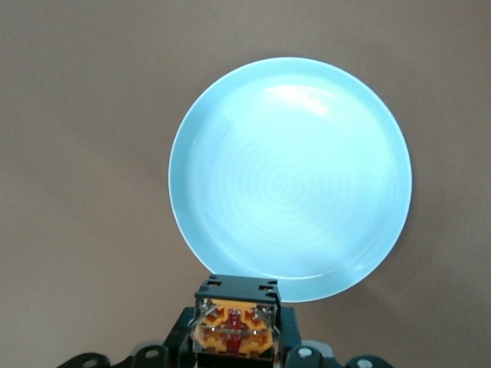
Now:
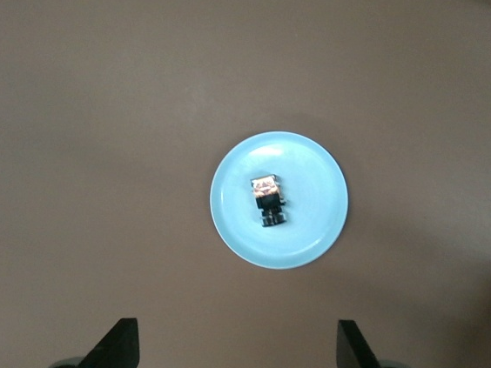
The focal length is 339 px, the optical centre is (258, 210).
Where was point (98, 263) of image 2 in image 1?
[0, 183]
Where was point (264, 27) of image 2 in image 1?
out of view
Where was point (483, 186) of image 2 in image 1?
out of view
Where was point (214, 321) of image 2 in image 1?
[136, 323]
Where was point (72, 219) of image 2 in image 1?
out of view
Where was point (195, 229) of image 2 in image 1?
[143, 184]
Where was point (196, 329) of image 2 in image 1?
[109, 323]
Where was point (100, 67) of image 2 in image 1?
out of view
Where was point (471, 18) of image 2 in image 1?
out of view
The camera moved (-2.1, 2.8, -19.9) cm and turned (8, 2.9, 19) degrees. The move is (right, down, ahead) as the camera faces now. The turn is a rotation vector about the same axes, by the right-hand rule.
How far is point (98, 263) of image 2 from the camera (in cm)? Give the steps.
Same point in image 1: (0, 183)
Lens distortion: small
Corrected for the turn = (0, 183) rotated by (-8, -2.9, -19) degrees = (-19, 323)
Shift in x = -19 - 98 = -117 px
Pixels from centre = -19 - 258 = -277 px
Depth = (focal length * move right - pixels from centre * move ahead) / shift = (339 * (-2.1) - (-277) * (-19.9)) / (-117) = (-711.9 - 5512.3) / (-117) = -6224.2 / (-117) = 53.2 cm
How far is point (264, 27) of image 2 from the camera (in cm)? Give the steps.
Same point in image 1: out of view, so can't triangulate
Depth by eye: about 44.5 cm
